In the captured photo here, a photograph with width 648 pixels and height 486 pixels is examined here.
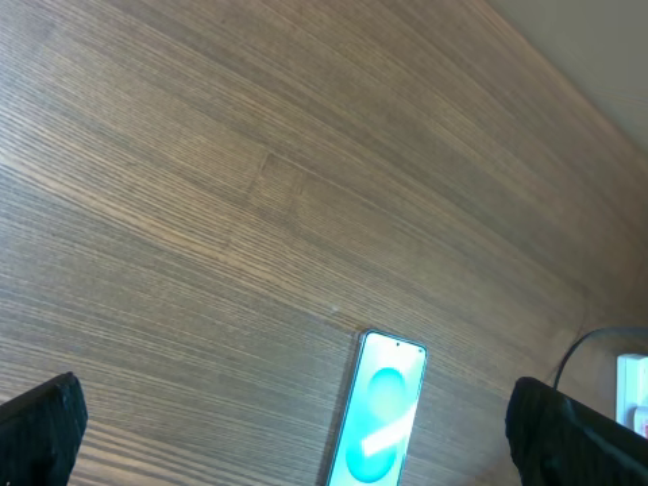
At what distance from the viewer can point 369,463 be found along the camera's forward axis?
1.179 feet

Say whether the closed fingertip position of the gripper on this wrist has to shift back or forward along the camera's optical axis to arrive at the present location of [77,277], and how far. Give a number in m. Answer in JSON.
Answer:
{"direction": "forward", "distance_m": 0.176}

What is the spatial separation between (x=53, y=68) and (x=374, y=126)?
0.252 metres

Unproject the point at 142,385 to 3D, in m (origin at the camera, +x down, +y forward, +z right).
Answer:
(0.095, 0.285, -0.121)

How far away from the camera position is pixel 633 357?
54.9cm

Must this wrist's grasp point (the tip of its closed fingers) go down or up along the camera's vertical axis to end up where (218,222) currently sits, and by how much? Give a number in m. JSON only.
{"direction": "up", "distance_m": 0.049}

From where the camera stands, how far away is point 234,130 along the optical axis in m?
0.330

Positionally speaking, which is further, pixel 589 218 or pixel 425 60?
pixel 589 218

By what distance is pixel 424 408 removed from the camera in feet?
1.316

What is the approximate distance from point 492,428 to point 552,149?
32.1cm

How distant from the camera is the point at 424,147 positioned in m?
0.422

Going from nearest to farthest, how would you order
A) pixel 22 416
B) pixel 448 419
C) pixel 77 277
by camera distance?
1. pixel 22 416
2. pixel 77 277
3. pixel 448 419

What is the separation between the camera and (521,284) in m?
0.476

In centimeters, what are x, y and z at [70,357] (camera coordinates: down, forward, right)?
(7.2, 26.6, -15.9)

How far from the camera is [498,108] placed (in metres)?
0.478

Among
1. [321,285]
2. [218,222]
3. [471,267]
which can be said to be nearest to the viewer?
[218,222]

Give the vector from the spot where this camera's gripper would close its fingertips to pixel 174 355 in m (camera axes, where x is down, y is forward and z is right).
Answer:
(0.044, 0.202, -0.098)

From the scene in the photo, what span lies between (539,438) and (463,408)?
1.213 feet

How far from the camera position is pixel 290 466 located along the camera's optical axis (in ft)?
1.095

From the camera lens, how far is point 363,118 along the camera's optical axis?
0.390 metres

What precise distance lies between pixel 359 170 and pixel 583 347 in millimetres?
358

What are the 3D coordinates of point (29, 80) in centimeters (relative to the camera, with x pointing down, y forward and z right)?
(-10.3, 26.5, -18.6)

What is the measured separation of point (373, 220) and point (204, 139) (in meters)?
0.158

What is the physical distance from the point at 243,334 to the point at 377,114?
0.226m

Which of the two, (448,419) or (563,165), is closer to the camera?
(448,419)

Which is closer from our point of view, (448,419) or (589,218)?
(448,419)

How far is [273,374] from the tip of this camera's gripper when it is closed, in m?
0.248
